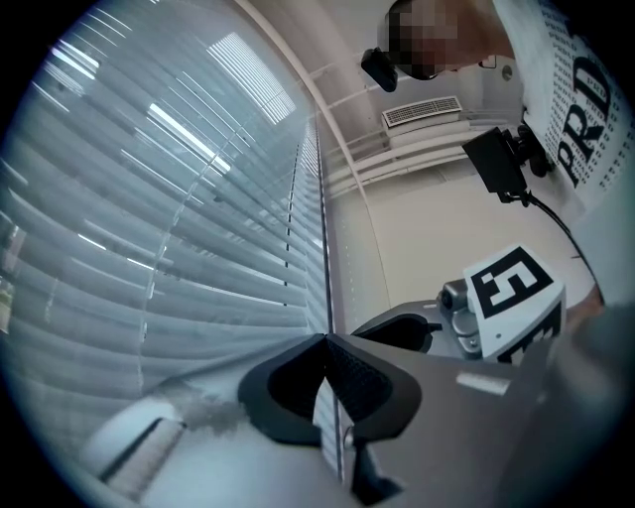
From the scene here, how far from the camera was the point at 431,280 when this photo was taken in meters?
1.14

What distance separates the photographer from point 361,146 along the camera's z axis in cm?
148.6

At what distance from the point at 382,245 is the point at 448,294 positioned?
1441mm

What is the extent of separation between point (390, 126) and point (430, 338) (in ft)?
5.55

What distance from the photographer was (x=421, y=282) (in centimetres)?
117.1

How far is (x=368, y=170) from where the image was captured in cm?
140.9

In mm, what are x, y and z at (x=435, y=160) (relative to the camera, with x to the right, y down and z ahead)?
(1301, -1034, 1257)

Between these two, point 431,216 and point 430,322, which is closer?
point 430,322

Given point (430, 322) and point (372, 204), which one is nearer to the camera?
point (430, 322)

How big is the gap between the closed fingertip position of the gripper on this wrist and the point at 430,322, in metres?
0.10

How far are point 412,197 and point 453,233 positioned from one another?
1.978ft

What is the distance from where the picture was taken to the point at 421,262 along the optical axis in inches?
48.46

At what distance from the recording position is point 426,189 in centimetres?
145.8

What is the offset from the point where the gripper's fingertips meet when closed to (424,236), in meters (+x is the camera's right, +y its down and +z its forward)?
(1.041, -0.217, 1.189)

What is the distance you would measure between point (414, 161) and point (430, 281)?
1237 millimetres

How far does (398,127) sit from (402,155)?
28.7cm

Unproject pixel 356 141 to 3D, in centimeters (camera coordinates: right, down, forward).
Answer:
(43.4, -125.4, 142.7)

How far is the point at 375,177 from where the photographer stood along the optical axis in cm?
144.0

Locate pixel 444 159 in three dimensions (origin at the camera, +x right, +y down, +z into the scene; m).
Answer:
(1.426, -1.064, 1.233)

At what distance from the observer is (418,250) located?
1.28 meters

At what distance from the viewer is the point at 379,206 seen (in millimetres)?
1614

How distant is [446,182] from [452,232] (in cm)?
70.6
